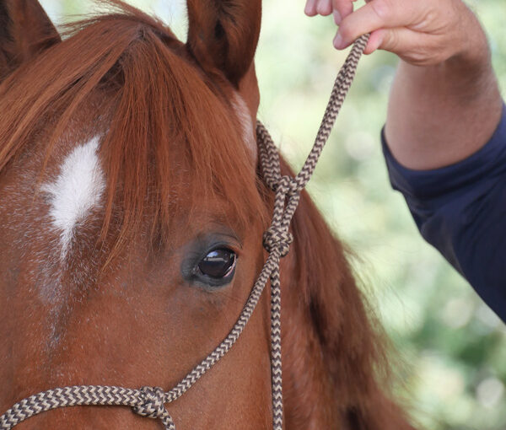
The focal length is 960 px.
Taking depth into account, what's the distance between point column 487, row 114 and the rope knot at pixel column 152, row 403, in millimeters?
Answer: 685
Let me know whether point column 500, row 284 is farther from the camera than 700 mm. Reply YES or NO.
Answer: YES
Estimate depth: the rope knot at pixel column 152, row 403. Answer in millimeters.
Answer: 944
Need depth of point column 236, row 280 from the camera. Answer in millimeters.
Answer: 1050
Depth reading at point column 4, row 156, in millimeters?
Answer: 1012
